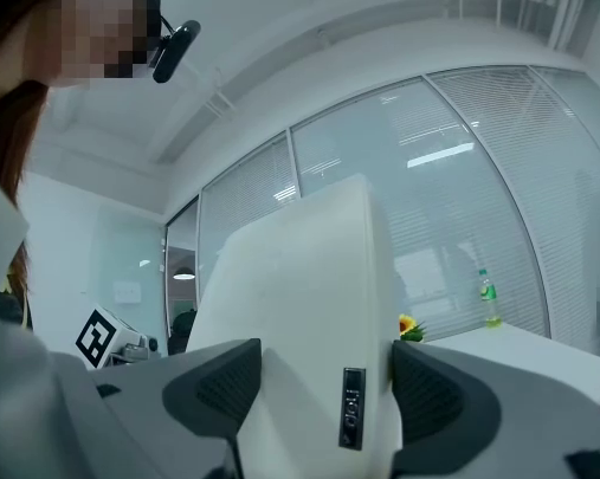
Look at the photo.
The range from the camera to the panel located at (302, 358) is 3.3 in.
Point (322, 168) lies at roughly 41.5 in from the camera.
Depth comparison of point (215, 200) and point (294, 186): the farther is point (215, 200).
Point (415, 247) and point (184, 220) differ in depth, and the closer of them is point (415, 247).
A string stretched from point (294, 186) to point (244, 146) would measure 30.3 in.
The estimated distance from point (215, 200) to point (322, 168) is 40.0 in.
